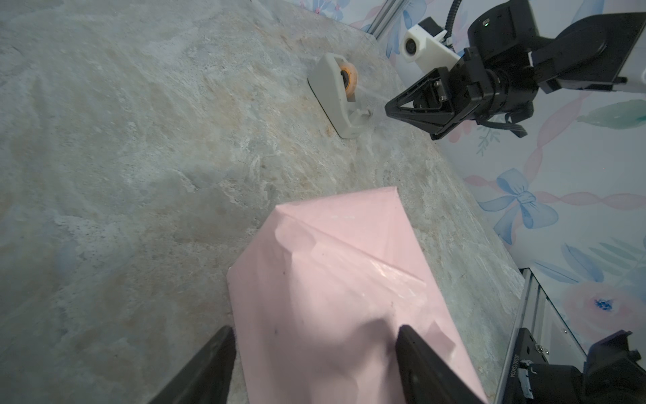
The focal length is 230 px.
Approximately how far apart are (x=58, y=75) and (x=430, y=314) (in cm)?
31.5

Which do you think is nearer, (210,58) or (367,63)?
(210,58)

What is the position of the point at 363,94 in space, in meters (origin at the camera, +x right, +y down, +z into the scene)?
(0.094, -0.216, 0.468)

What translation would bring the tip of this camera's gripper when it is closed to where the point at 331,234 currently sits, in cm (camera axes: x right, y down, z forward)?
(0.7, -3.9, 0.6)

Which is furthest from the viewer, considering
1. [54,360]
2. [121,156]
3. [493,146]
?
[493,146]

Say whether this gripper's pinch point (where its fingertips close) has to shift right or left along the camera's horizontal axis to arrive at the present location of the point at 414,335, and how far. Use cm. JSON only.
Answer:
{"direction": "right", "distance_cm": 3.6}

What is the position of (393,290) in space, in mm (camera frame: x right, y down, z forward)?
(34, 35, 101)

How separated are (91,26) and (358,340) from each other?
0.34 metres

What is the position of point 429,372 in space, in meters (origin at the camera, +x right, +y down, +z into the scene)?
(0.033, 0.046, 0.068)

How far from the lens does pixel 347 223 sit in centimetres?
10.9

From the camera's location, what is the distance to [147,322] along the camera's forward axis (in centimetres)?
15.5

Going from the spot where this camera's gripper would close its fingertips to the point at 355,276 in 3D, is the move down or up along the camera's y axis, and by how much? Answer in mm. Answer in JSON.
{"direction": "up", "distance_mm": 24}

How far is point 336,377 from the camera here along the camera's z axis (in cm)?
7.9

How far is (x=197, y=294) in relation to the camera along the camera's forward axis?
17.7 centimetres

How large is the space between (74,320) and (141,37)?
25.9 cm

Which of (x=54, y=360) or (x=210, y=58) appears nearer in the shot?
(x=54, y=360)

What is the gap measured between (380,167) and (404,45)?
169 mm

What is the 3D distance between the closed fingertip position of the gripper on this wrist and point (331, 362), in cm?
1.5

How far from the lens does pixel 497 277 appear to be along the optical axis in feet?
1.52

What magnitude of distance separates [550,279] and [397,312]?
70.1 centimetres

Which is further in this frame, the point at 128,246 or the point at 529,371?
the point at 529,371

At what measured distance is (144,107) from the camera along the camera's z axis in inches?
8.42

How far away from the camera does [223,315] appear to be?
7.09 inches

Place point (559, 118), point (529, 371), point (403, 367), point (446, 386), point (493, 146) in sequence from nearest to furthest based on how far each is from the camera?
point (446, 386) < point (403, 367) < point (529, 371) < point (559, 118) < point (493, 146)

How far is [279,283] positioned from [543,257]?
0.72 m

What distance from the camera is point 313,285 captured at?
0.283 feet

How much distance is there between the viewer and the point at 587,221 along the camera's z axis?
1.575 ft
